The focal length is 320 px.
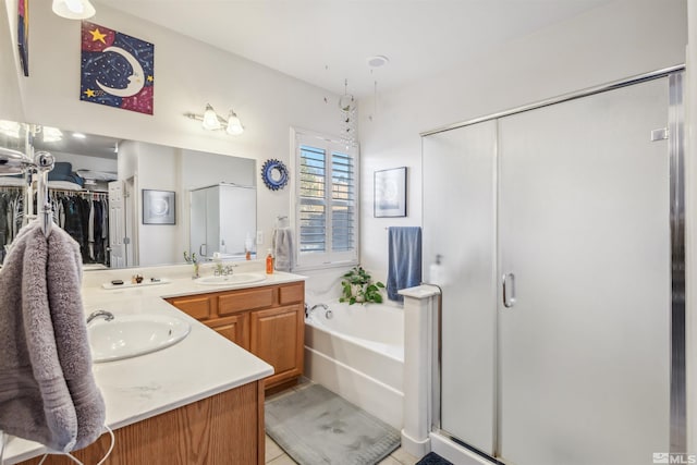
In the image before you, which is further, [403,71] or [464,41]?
[403,71]

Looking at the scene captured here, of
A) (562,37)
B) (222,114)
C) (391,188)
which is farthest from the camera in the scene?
(391,188)

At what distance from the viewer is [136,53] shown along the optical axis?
231 cm

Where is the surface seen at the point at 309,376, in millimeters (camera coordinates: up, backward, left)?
(-1223, -2734, 329)

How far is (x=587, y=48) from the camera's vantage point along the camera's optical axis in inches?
86.4

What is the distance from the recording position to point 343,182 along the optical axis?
12.0 feet

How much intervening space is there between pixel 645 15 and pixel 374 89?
84.2 inches

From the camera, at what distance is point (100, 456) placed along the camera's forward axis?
0.70 metres

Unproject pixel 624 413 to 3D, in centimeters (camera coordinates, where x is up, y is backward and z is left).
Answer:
(-73, -129, -111)

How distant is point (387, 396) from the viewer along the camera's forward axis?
211cm

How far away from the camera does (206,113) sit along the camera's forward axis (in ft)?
8.36

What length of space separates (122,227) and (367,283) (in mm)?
2296

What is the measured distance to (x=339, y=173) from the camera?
11.8ft

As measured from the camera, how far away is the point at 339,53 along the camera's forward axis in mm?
2738

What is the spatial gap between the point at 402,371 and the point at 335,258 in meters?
1.72

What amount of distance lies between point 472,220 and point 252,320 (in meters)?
1.64

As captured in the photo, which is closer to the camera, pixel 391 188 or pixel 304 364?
pixel 304 364

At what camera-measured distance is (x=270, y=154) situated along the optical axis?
304 cm

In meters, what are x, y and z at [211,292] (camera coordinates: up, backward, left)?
(-0.39, -2.11, 0.90)

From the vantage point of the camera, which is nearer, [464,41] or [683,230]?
[683,230]

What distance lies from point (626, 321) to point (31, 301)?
179 cm

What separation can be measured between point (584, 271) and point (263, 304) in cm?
196

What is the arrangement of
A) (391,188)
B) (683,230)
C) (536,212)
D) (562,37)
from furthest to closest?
(391,188) → (562,37) → (536,212) → (683,230)
